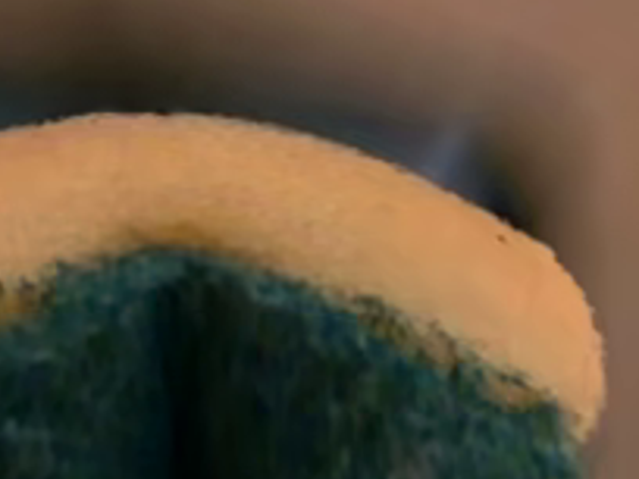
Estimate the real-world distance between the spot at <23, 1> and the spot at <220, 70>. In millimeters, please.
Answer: 62 mm
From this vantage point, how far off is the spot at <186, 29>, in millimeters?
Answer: 306 mm
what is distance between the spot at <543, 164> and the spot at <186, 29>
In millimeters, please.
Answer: 115 mm
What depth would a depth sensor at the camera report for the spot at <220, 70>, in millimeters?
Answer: 303 mm
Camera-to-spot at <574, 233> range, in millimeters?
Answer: 315 mm
